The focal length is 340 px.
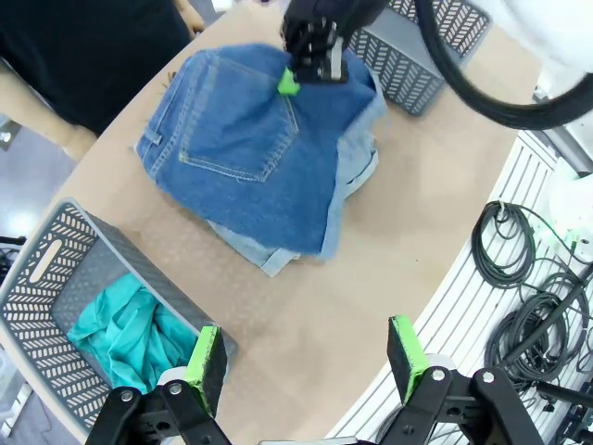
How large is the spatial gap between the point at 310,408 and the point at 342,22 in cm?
46.4

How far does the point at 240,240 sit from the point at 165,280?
118 mm

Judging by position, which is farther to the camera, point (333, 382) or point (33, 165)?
point (33, 165)

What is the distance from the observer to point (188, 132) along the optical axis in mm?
407

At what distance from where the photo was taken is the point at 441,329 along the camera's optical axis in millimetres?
584

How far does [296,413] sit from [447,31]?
705 millimetres

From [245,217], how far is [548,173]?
29.04 inches

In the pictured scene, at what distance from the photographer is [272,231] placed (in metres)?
0.40

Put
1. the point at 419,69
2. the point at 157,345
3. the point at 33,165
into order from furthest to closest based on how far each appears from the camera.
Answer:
1. the point at 33,165
2. the point at 419,69
3. the point at 157,345

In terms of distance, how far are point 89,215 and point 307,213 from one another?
27.4 cm

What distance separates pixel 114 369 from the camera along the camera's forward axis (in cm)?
35.1

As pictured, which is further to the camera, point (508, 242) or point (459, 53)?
point (508, 242)

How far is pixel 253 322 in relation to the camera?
1.479 ft

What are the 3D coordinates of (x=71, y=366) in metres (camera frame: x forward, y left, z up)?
(0.384, 0.330, -0.211)

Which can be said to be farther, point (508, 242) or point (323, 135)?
point (508, 242)

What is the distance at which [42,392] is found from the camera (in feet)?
1.35

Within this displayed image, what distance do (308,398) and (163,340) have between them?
0.21 meters

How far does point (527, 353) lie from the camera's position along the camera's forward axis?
540 millimetres

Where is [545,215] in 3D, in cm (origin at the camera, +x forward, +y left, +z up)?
(62.1, -57.6, 2.0)

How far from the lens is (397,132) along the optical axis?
0.51 meters

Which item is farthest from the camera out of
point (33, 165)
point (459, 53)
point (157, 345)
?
point (33, 165)

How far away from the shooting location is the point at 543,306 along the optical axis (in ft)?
1.86

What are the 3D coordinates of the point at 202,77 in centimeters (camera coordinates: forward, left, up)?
(41.3, 12.6, 19.9)
